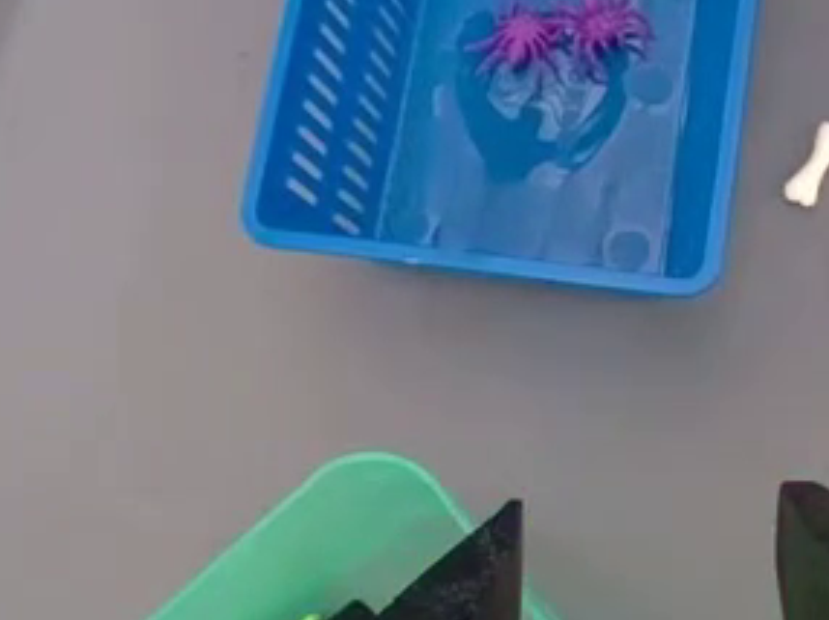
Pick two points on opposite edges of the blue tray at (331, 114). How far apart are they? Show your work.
Physical span ~ 11.2 cm
Edges: (286, 13), (749, 71)
Span in the image = sqrt((749 - 286)**2 + (71 - 13)**2) = 467 px
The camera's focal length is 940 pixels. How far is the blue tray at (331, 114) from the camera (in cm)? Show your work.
Distance from the camera = focal length * physical span / span in the image = 940 * 11.2 / 467 = 22.5 cm
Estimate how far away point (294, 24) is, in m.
0.226
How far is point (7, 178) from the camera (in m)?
0.292
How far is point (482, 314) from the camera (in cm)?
26.8
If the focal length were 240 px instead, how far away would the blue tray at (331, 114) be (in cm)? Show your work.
Distance from the camera = focal length * physical span / span in the image = 240 * 11.2 / 467 = 5.8 cm
